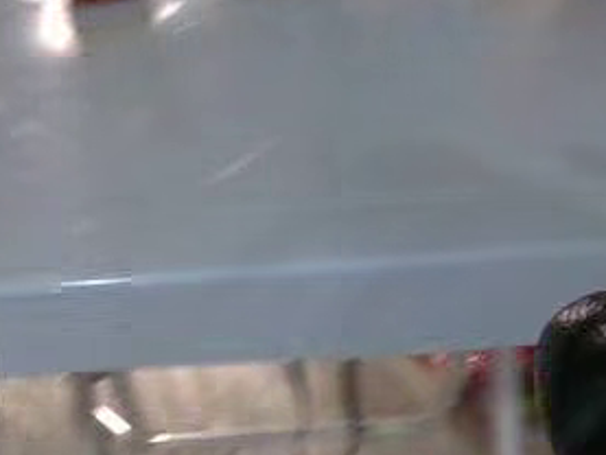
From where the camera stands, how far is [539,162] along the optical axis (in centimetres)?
35.4

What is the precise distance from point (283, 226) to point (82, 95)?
16.0 centimetres

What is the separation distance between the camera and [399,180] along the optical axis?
13.54 inches

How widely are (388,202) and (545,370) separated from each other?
229 millimetres

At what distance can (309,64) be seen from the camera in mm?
443

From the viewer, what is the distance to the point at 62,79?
0.442 m

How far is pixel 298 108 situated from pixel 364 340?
138 mm

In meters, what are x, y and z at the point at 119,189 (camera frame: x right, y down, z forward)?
(-0.073, -0.015, 0.346)

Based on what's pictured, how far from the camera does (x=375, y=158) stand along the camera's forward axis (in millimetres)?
360

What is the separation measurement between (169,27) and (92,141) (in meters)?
0.133

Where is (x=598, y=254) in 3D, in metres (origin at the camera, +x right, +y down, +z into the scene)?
(0.095, 0.009, 0.303)

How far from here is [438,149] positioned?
36.6 cm

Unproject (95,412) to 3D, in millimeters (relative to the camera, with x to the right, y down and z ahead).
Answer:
(-207, 183, 851)

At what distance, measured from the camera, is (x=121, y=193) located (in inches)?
13.47

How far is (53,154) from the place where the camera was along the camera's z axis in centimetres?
37.5

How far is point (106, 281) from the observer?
0.291 meters
